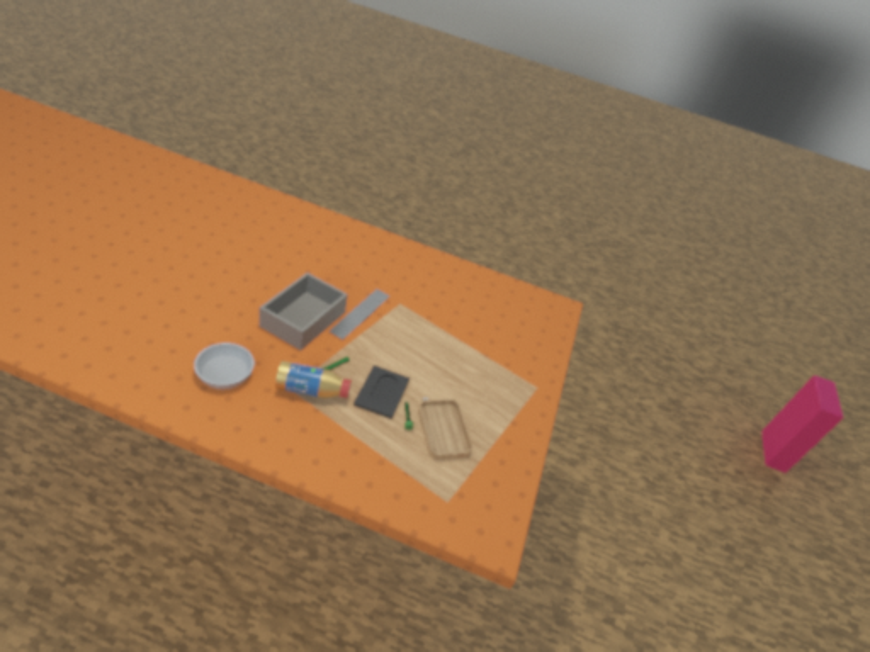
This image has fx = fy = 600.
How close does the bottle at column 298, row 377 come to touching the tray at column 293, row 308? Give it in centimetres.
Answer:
6 cm
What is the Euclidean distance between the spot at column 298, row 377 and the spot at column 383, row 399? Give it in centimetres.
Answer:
14 cm
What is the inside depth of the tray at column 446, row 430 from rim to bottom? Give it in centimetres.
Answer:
1 cm
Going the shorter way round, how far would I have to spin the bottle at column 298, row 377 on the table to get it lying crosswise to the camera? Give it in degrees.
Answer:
6 deg
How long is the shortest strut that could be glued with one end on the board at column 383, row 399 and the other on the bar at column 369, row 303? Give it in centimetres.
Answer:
8 cm
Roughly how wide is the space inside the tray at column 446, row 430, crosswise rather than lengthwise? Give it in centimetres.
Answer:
6 cm
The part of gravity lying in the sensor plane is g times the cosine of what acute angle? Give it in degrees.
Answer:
42 deg
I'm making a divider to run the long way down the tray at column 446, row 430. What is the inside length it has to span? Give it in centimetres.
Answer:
10 cm
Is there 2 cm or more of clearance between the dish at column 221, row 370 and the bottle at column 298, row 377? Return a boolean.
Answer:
true
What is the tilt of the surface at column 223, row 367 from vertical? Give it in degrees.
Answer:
90 deg
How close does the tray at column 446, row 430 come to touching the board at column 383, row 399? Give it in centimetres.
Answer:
3 cm
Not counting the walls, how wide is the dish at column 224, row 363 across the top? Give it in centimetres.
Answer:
8 cm
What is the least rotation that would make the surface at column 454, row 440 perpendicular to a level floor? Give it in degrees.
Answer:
89 deg
